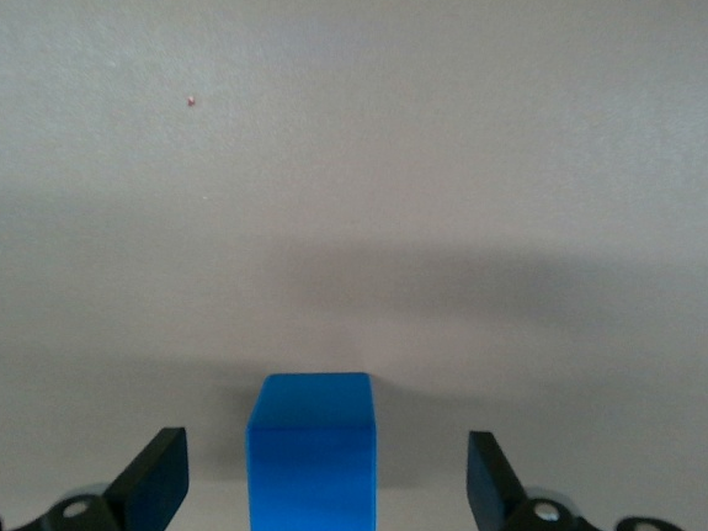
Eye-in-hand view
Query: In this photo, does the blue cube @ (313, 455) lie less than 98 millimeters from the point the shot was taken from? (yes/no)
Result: no
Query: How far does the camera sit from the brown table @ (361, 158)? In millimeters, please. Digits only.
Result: 207
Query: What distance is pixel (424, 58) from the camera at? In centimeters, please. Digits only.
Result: 20.0
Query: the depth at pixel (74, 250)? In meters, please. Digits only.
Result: 0.211
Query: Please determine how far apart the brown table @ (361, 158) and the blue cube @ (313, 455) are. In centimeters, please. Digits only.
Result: 12.2
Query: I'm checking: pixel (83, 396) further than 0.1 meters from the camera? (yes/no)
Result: yes
